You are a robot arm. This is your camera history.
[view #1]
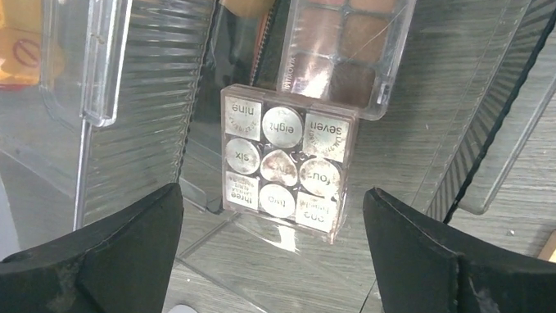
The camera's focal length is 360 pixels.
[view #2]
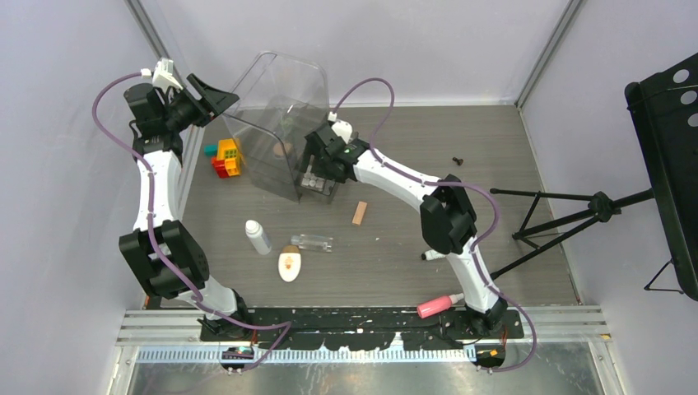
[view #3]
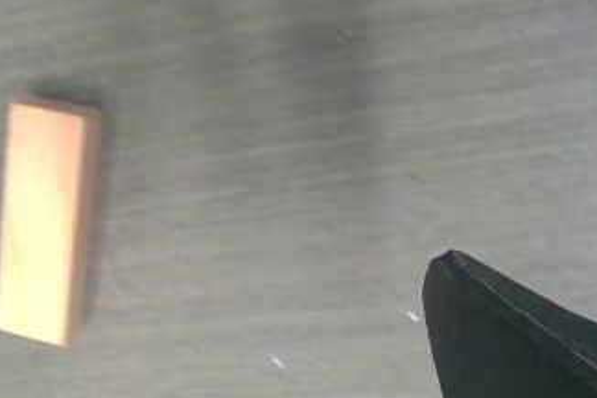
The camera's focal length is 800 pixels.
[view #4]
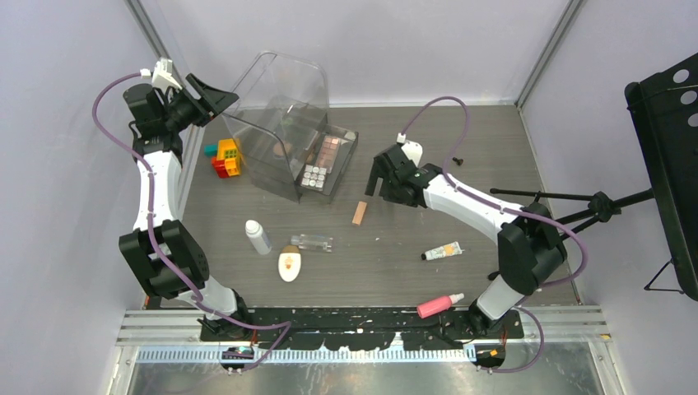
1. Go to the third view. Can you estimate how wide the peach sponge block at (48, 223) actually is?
approx. 2.8 centimetres
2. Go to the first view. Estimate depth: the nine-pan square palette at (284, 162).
approx. 16.7 centimetres
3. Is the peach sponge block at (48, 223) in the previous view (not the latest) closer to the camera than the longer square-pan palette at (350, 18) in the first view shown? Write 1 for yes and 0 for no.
0
